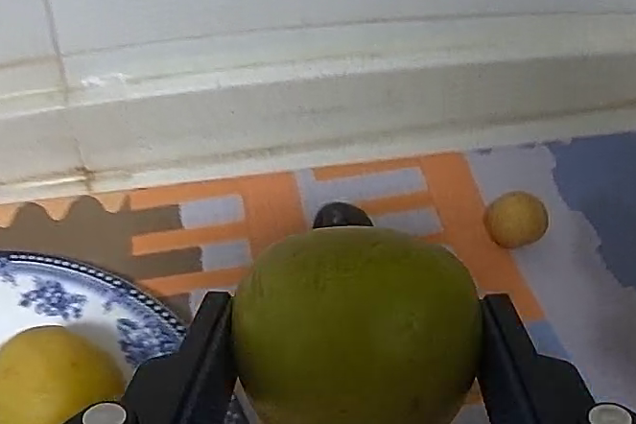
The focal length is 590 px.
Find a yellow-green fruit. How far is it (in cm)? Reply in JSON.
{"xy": [354, 325], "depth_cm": 9.2}
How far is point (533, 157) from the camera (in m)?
0.302
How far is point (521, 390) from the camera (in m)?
0.084
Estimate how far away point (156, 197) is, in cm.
26.2
